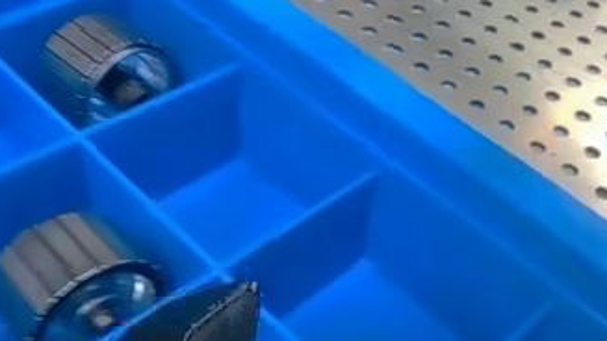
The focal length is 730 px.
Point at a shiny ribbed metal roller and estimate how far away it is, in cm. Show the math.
Position in the image: (73, 282)
Edge pixels: (8, 321), (125, 243)
Apparent span = √((125 - 8)² + (321 - 243)²) = 141 px
Real span ≈ 2.9 cm
Depth = focal length × real span / apparent span = 730 × 2.9 / 141 = 15.0 cm
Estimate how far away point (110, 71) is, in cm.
20.9
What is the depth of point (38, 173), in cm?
17.4
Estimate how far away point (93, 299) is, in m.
0.160
